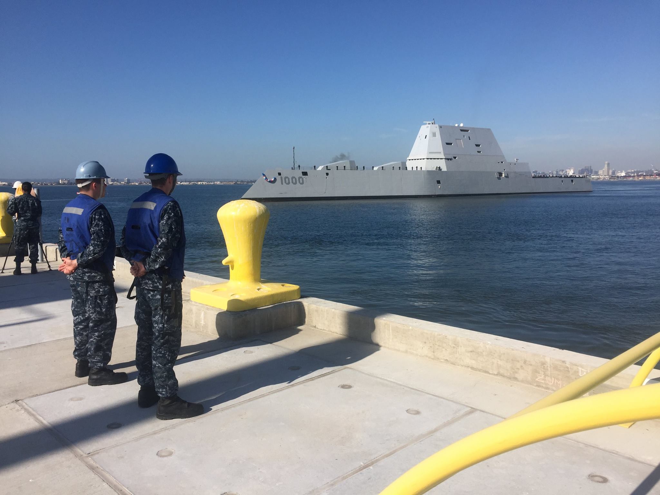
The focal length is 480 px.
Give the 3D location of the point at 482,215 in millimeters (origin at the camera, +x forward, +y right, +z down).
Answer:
(37094, 11706, -2455)

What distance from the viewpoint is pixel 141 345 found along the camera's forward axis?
3.21 m

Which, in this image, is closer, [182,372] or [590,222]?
[182,372]

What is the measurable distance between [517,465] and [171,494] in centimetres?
170

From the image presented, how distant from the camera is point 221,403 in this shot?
10.7 feet

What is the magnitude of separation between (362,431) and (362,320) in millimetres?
1722

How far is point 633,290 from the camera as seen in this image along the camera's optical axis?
12258mm

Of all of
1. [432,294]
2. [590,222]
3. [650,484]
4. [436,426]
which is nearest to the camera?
[650,484]

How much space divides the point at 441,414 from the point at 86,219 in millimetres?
2813

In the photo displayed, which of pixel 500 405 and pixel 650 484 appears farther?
pixel 500 405

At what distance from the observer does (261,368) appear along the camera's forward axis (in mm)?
3898

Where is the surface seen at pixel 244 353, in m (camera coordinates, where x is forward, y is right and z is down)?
(4.27, -0.75, 0.93)

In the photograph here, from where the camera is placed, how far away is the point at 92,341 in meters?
3.57

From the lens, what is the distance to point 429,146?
170ft

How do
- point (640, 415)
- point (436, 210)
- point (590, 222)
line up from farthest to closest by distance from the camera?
point (436, 210)
point (590, 222)
point (640, 415)

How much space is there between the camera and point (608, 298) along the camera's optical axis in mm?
11383

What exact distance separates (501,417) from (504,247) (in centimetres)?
1917

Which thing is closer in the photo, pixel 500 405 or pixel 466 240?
pixel 500 405

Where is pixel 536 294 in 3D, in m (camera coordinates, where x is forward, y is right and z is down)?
(12.03, 5.13, 1.16)

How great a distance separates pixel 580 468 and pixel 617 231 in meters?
28.5

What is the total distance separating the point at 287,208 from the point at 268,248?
24.3m

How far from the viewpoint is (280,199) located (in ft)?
167

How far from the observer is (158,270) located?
306 centimetres
